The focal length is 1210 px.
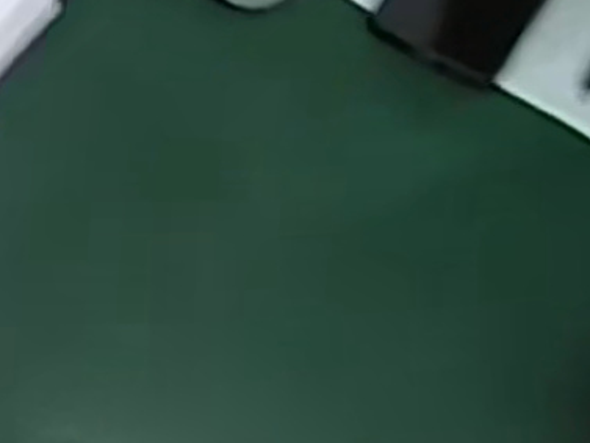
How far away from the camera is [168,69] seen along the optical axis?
63.0 centimetres

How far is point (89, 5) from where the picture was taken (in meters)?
0.657

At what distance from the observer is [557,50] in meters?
0.712

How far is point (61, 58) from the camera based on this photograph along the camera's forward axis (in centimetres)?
63.3
